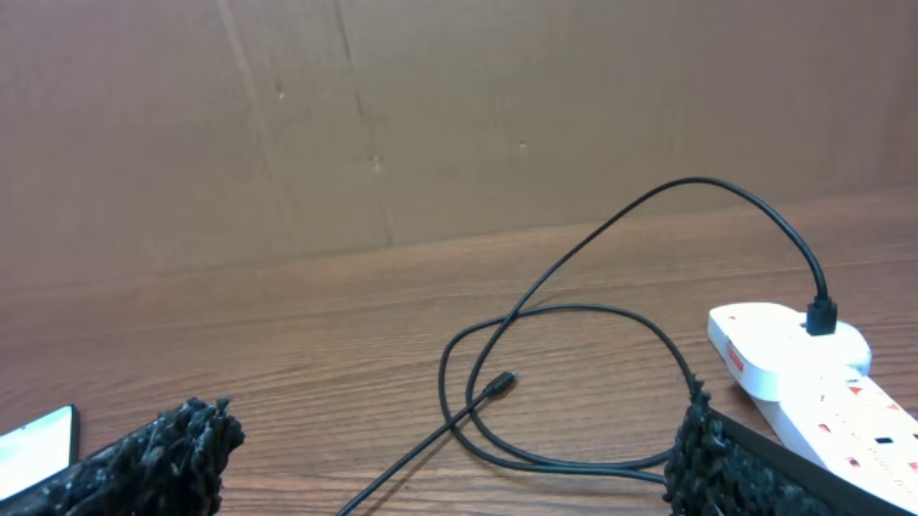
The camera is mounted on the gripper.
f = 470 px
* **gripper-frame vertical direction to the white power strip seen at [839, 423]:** down
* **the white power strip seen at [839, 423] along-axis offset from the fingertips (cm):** 12.4
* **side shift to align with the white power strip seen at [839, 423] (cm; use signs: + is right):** 21.3
